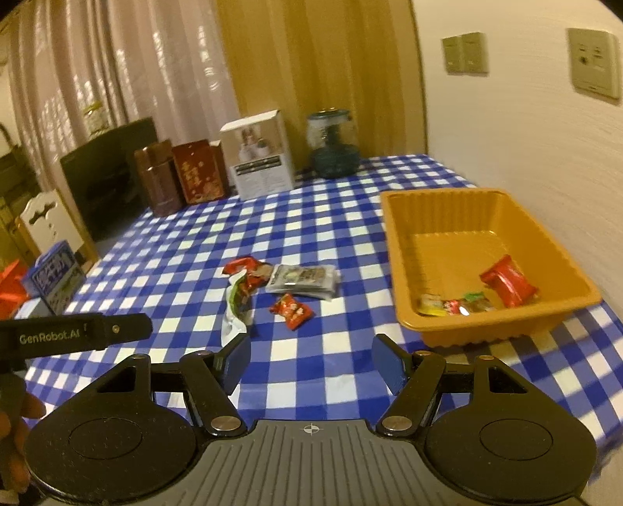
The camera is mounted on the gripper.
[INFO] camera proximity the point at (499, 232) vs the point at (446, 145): The point at (499, 232)
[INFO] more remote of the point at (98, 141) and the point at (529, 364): The point at (98, 141)
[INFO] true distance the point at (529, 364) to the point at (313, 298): 258mm
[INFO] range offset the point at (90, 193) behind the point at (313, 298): 484mm
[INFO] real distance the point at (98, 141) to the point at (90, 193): 203mm
